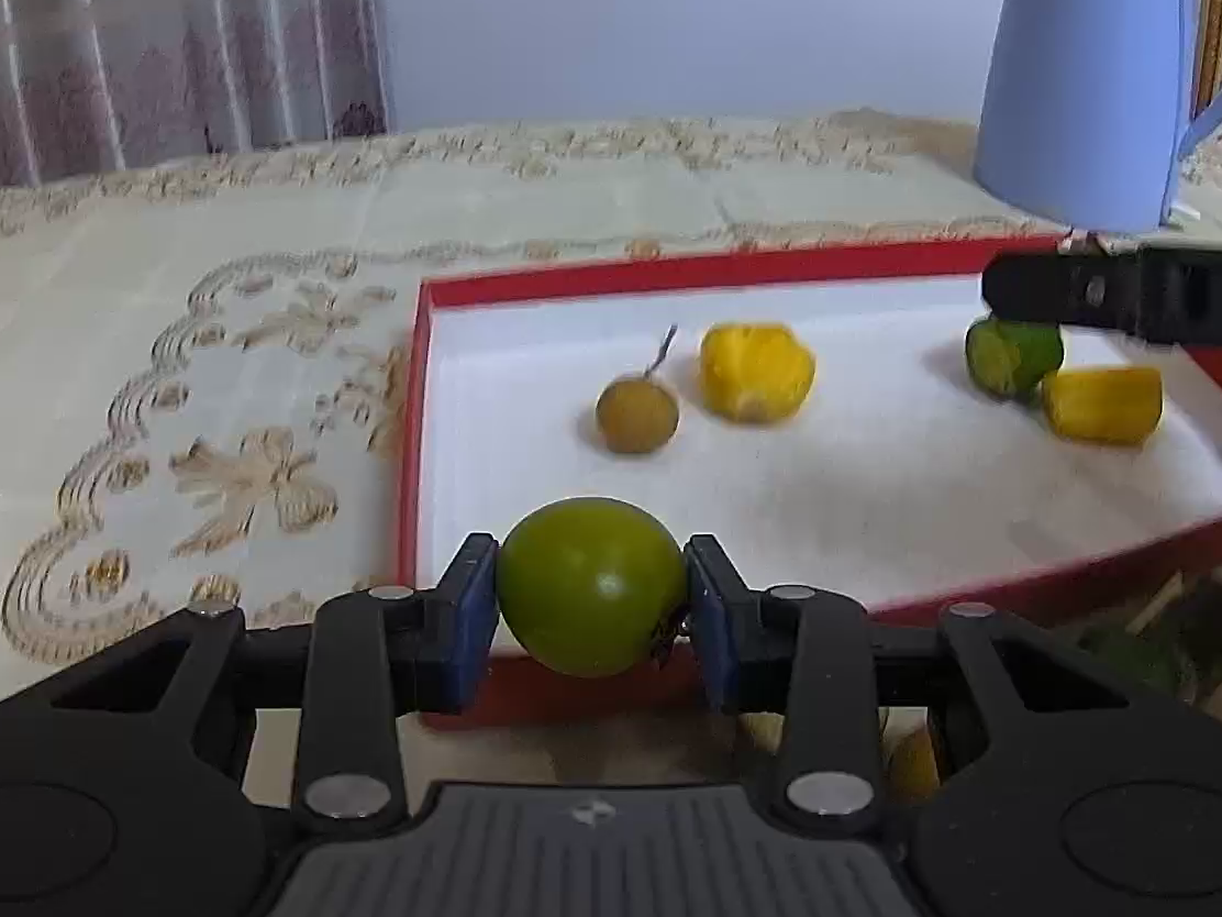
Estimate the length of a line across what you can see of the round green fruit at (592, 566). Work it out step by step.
Actual size ~ 3.0 cm
Endpoints: (592, 498), (592, 678)
Size in pixels = 678 - 498 = 180 px
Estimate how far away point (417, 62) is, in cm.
128.7
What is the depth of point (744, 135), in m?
0.62
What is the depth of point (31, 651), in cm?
19.8
